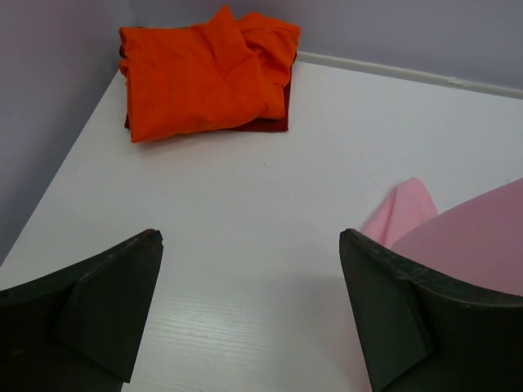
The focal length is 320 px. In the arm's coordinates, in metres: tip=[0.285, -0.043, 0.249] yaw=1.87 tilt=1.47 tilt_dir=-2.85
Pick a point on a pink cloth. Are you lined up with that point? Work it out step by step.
Pink cloth: pixel (407, 207)
Going straight down, the gripper lands at: (242, 333)
Error right in the image: about 0.221 m
Error up in the image: about 0.164 m
Image right, in the arm's axes = (cos(yaw), sin(yaw)) = (cos(1.87), sin(1.87)) = (-0.295, 0.956)
Image up, in the arm's axes = (-sin(yaw), cos(yaw)) = (-0.956, -0.295)
Move = error right * image right + error up * image up = 0.221 * (-0.295, 0.956) + 0.164 * (-0.956, -0.295) = (-0.222, 0.163) m
New position = tip + move = (0.285, -0.043) + (-0.222, 0.163) = (0.063, 0.120) m
Length of the move = sqrt((-0.222)^2 + 0.163^2) = 0.275 m
Lined up (within 0.02 m)? 0.275 >= 0.02, so no
